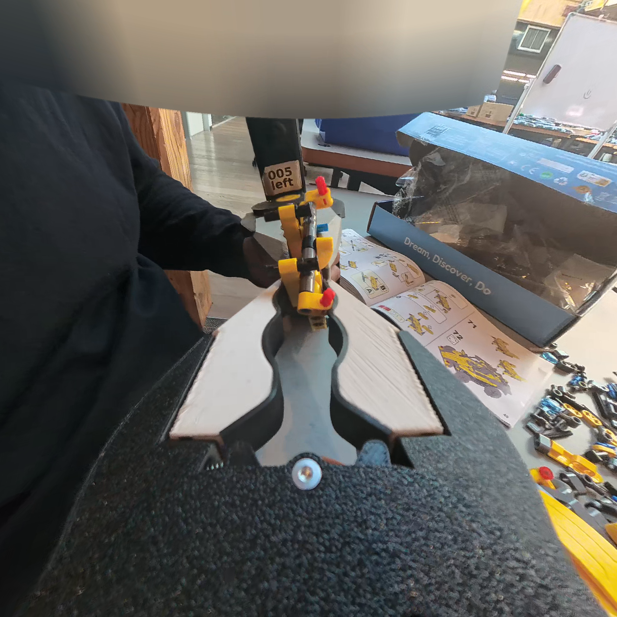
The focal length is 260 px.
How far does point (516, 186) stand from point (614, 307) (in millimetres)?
270

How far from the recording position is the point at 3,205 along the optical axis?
0.445 feet

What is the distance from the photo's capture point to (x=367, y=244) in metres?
0.448

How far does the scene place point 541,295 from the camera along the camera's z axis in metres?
0.317

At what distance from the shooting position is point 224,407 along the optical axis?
0.225 ft

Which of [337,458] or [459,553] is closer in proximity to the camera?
[459,553]

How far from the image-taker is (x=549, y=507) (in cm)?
15.2

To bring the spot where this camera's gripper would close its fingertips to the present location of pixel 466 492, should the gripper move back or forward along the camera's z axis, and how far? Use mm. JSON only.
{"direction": "back", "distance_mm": 100}

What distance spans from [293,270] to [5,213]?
6.18 inches

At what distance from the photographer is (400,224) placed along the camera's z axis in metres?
0.425

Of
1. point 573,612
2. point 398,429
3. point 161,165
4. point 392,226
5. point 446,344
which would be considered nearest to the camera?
point 573,612

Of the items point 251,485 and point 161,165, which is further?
point 161,165

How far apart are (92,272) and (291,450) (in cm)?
19.2

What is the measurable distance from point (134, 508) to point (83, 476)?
0.129 m

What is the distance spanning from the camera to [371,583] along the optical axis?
0.128 ft

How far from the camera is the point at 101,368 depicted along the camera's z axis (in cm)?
16.4

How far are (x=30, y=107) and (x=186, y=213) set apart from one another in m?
0.190

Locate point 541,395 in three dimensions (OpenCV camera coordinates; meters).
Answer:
(0.240, 0.089, 0.267)

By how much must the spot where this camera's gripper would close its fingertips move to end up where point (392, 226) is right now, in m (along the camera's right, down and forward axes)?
(0.143, -0.126, 0.286)

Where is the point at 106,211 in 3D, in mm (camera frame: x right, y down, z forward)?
(-158, -76, 203)

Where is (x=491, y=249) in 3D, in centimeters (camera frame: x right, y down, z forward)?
(26.2, -8.5, 37.1)

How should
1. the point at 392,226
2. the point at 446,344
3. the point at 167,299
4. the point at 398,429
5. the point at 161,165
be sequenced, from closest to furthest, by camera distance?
the point at 398,429 → the point at 167,299 → the point at 446,344 → the point at 392,226 → the point at 161,165

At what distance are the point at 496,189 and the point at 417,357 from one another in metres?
0.414

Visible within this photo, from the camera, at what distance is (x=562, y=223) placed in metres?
0.321

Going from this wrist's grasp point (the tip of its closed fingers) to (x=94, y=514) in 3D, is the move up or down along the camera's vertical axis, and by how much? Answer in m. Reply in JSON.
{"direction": "down", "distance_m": 0.053}

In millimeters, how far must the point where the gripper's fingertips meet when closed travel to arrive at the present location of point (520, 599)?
132

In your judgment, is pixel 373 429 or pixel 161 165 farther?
pixel 161 165
